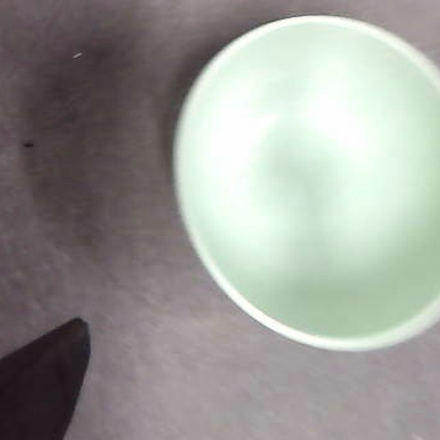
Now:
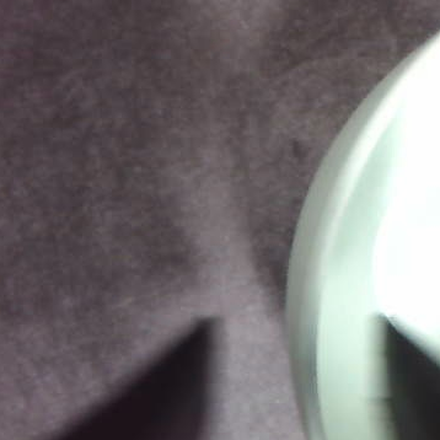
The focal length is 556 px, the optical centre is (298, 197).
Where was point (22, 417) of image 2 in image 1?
[47, 274]
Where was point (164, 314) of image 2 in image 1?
[126, 220]
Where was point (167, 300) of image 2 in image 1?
[127, 212]
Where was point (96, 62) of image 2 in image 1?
[87, 90]
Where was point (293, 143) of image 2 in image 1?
hidden
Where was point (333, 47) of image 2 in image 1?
hidden
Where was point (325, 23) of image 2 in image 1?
hidden
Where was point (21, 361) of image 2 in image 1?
[47, 242]
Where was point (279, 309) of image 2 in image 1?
hidden
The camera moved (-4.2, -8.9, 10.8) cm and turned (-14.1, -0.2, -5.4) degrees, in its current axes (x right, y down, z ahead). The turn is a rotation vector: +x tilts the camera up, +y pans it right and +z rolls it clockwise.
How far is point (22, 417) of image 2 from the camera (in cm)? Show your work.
Same point in image 1: (47, 274)
Lens distortion: small
With the camera's turn undone = (47, 274) rotated by (14.1, 0.2, 5.4) degrees = (49, 113)
Disparity in y = 113 − 417 = -304 px
Pixels from centre = 113 − 197 = -84 px
Depth = (focal length × move down − pixels from centre × move ahead) ÷ disparity = (556 × (-8.9) − (-84) × 10.8) ÷ (-304) = (-4948.4 − (-907.2)) ÷ (-304) = -4041.2 ÷ (-304) = 13.3 cm
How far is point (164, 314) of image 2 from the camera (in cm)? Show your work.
Same point in image 1: (126, 220)
Lens distortion: small
With the camera's turn undone = (126, 220) rotated by (14.1, 0.2, 5.4) degrees = (129, 65)
Disparity in y = 65 − 314 = -249 px
Pixels from centre = 65 − 197 = -132 px
Depth = (focal length × move down − pixels from centre × move ahead) ÷ disparity = (556 × (-8.9) − (-132) × 10.8) ÷ (-249) = (-4948.4 − (-1425.6)) ÷ (-249) = -3522.8 ÷ (-249) = 14.1 cm
